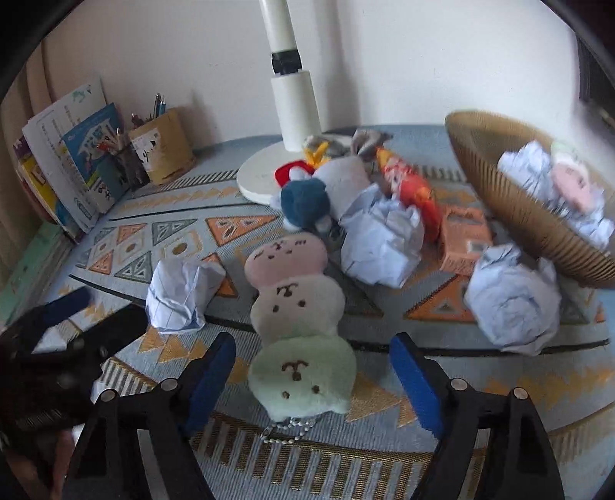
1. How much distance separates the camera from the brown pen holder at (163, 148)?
28.7 centimetres.
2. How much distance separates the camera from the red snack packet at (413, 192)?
13.9 centimetres.
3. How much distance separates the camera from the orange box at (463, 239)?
13.7 centimetres.
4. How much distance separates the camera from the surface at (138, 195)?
34.4 centimetres.
